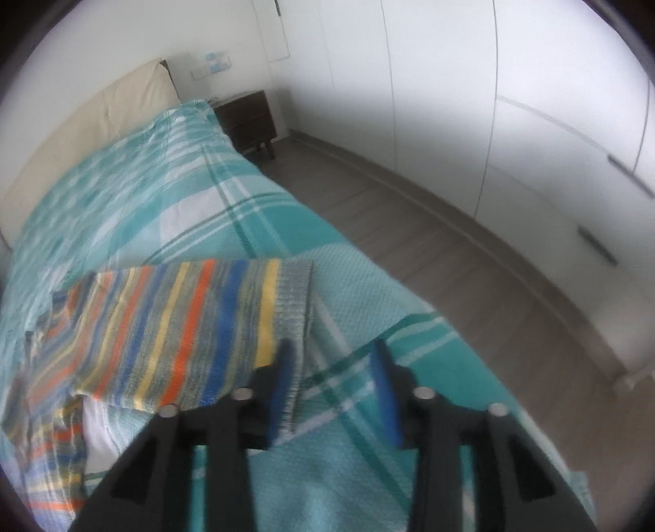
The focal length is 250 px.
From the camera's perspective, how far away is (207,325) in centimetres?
14.5

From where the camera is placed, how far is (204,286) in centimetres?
16.1

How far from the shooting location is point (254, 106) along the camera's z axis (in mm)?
1085

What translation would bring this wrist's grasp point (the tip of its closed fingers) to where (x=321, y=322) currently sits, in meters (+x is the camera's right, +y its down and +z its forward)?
(-0.007, -0.013, 0.014)

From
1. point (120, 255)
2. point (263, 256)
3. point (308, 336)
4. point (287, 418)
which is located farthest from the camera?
point (120, 255)

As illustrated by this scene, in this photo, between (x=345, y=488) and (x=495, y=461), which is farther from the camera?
(x=345, y=488)

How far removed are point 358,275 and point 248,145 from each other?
55.09 inches

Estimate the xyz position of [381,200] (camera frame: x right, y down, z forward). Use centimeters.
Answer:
(20.3, -32.8, 97.2)

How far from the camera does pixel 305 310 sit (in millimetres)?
147

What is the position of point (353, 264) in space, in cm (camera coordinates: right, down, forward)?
(1.5, -1.1, 16.7)

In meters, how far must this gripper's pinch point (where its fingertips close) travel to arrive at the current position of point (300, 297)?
0.040

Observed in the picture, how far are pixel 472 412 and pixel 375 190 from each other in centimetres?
105.7

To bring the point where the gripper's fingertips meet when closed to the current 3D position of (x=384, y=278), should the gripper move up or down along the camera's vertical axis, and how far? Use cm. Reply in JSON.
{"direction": "up", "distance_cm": 3.8}

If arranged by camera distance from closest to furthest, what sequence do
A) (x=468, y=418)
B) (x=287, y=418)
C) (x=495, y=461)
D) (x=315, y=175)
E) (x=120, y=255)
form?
(x=495, y=461)
(x=468, y=418)
(x=287, y=418)
(x=120, y=255)
(x=315, y=175)

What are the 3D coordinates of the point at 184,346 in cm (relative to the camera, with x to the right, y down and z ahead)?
(-9.4, 4.2, 13.8)

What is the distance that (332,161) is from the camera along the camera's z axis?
1.247 meters

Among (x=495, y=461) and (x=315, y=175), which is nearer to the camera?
(x=495, y=461)

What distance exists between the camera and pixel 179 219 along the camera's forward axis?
22.3cm

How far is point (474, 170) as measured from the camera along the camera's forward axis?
23.64 inches

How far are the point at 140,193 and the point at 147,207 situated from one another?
0.122 meters

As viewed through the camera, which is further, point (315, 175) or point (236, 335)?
point (315, 175)

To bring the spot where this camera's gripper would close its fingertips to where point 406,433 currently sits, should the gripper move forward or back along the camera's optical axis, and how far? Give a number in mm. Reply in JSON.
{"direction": "back", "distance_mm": 62}

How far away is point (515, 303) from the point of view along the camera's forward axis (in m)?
0.605

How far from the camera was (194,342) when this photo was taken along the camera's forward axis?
13.9cm

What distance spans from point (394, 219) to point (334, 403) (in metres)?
0.863

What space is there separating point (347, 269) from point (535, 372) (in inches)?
26.36

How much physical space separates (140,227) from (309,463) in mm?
314
